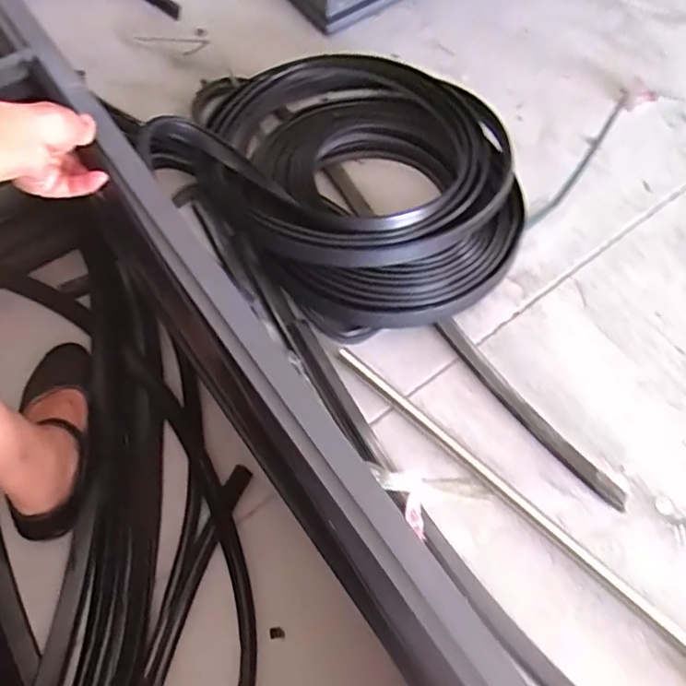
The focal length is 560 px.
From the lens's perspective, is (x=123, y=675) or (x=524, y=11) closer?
(x=123, y=675)

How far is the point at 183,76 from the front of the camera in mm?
1040

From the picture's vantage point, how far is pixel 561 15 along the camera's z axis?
1086mm

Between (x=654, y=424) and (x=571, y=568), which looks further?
(x=654, y=424)

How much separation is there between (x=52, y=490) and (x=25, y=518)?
0.069 meters

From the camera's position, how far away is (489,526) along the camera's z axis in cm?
73.4

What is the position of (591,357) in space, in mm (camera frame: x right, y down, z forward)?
(366, 21, 831)

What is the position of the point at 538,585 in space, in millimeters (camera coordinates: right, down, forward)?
(244, 303, 702)

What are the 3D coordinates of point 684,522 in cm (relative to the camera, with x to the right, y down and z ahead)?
(46.5, 24.4, 76.7)

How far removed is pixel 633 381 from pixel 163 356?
2.218ft

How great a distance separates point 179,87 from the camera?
104.8 centimetres

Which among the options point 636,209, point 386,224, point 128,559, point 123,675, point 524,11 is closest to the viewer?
point 123,675

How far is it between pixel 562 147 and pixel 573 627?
0.763 m

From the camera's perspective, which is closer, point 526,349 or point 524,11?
point 526,349

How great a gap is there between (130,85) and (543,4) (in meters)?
0.797

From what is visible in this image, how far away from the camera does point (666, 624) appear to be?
2.365ft

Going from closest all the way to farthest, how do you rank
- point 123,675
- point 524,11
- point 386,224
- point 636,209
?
1. point 123,675
2. point 386,224
3. point 636,209
4. point 524,11

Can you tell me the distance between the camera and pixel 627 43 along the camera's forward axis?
42.63 inches

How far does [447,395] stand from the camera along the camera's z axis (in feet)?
2.665

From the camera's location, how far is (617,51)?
107.0 centimetres

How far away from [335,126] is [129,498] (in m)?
0.649

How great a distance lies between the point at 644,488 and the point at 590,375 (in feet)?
0.549

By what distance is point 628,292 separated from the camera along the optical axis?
0.883 meters
